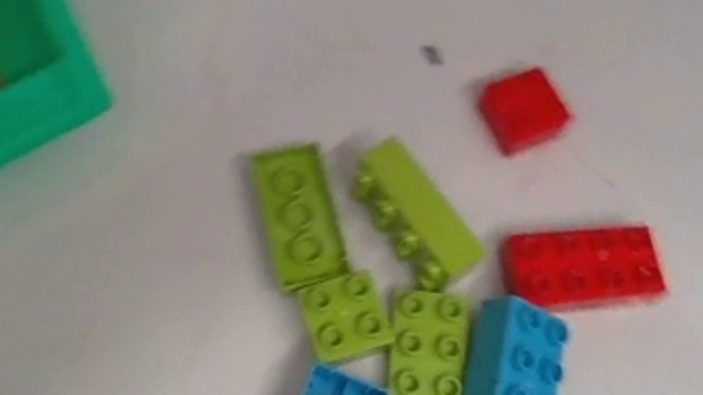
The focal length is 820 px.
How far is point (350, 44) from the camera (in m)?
0.406
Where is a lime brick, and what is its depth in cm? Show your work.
Position in the image: (296, 200)
Edges: (282, 149), (315, 282)
Size in pixels = sqrt((315 - 282)^2 + (282 - 149)^2) = 137 px
True size: about 6.2 cm
Depth = focal length * true size / size in pixels = 820 * 6.2 / 137 = 37.1 cm
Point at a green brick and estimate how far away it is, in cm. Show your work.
Position in the image: (410, 211)
Edges: (368, 151), (457, 276)
Size in pixels = sqrt((457 - 368)^2 + (276 - 151)^2) = 153 px
True size: about 6.4 cm
Depth = focal length * true size / size in pixels = 820 * 6.4 / 153 = 34.3 cm
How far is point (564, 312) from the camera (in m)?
0.355
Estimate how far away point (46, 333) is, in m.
0.337
